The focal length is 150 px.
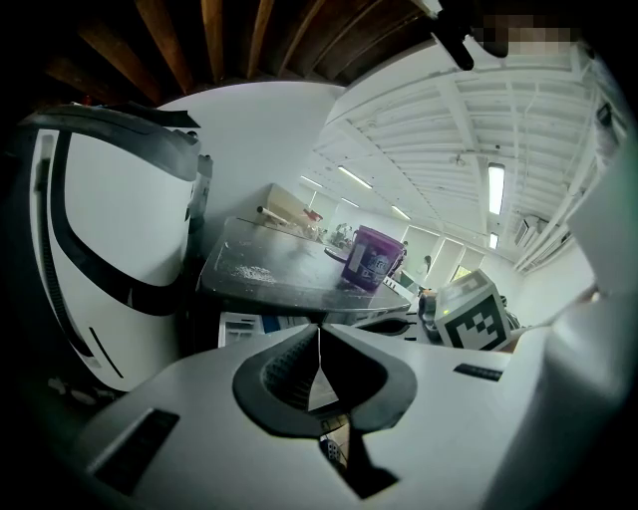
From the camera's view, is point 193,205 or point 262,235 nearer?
point 262,235

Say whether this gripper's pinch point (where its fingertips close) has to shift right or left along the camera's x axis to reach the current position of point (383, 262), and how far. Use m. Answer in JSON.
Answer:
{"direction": "right", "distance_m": 0.178}

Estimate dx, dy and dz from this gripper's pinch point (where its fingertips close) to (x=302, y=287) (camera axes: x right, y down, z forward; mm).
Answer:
(-37, 19, 177)

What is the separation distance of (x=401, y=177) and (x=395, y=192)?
1.11 m

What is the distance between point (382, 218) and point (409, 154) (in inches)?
146.94

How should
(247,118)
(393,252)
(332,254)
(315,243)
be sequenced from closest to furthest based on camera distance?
(393,252), (332,254), (315,243), (247,118)

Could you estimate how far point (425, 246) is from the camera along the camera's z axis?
476.0cm

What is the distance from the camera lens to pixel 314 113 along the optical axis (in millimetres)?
1271

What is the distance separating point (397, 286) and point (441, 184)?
2.32 m

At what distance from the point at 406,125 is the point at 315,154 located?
2.74 meters

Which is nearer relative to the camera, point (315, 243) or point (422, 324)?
point (422, 324)

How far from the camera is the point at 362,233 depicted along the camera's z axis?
17.00 inches

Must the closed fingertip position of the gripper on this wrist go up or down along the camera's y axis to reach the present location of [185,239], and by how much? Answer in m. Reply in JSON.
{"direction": "up", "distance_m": 0.090}

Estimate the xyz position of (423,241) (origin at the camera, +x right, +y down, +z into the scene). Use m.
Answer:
(3.852, -0.316, 4.838)

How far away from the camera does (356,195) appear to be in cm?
520.0

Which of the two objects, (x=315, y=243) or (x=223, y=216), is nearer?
(x=315, y=243)

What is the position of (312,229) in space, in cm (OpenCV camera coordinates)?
(-3.7, -15.0, 108.1)

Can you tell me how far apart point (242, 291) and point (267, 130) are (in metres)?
1.57

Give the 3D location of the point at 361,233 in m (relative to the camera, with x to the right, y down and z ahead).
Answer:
(0.129, -0.049, 0.434)

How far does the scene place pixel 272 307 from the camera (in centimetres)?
21.0

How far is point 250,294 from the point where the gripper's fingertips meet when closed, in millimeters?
139

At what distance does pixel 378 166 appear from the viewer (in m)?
3.01

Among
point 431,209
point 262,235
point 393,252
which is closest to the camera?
point 393,252

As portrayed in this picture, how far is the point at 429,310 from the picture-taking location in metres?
0.15

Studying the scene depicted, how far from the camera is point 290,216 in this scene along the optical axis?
4.793ft

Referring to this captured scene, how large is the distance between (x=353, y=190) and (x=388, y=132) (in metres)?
3.13

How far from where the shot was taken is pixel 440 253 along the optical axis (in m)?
4.49
